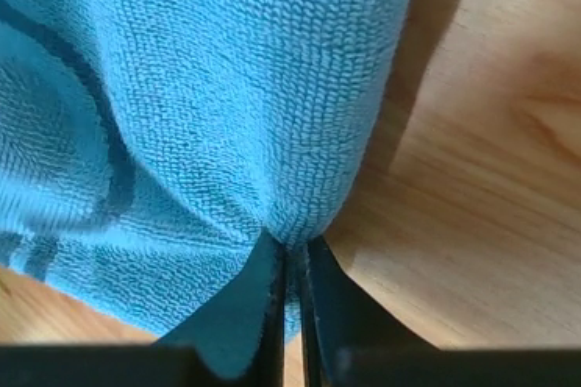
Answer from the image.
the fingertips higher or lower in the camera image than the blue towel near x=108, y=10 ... Lower.
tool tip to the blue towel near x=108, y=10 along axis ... 18 millimetres.
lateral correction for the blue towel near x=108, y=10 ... Left.
